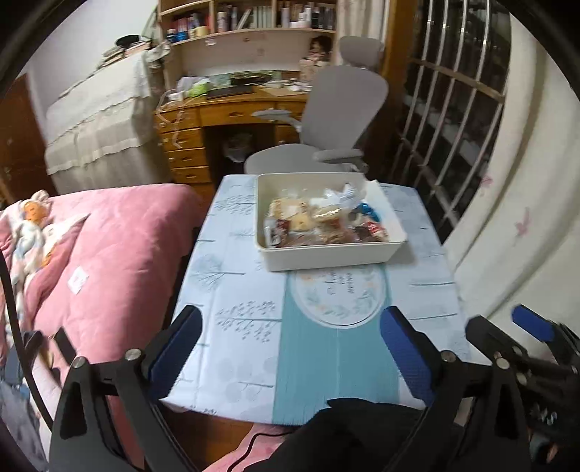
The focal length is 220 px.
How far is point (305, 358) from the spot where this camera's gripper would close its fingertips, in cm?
28.8

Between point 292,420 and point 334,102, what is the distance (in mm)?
1180

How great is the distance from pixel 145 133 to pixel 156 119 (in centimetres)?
15.3

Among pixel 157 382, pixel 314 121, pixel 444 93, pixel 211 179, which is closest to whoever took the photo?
pixel 157 382

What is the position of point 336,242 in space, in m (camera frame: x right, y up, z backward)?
(0.096, 0.007, -0.443)

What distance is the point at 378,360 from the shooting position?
0.356 metres

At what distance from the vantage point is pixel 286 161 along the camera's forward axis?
1088mm

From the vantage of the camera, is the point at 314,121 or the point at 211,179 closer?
the point at 314,121

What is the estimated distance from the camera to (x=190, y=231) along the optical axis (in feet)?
3.081

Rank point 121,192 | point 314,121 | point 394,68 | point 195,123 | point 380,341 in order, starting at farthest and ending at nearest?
point 195,123, point 314,121, point 121,192, point 394,68, point 380,341

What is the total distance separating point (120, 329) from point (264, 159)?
0.998m

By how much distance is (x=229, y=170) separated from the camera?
5.796 ft

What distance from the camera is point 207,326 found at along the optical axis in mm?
395

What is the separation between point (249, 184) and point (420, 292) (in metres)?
0.564

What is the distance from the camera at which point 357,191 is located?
612mm

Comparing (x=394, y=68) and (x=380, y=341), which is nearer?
(x=380, y=341)

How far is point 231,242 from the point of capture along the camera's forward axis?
52.3 cm

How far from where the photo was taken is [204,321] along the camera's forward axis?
402 millimetres

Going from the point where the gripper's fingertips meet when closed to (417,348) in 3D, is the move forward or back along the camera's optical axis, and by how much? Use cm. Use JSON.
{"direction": "back", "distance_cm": 5.6}

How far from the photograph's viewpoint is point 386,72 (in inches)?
26.96

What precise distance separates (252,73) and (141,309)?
1680 millimetres

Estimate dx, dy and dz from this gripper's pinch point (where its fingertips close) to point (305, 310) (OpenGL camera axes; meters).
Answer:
(0.032, -0.090, -0.292)

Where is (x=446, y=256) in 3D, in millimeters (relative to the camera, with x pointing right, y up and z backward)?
(433, -28, -505)

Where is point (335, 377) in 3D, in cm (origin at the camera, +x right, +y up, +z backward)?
(8.3, -23.2, -34.1)

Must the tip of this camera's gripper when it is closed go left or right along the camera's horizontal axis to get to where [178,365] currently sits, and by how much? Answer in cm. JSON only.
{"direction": "left", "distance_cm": 4.9}

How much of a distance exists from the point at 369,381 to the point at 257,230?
0.359 m

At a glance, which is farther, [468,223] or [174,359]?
[468,223]
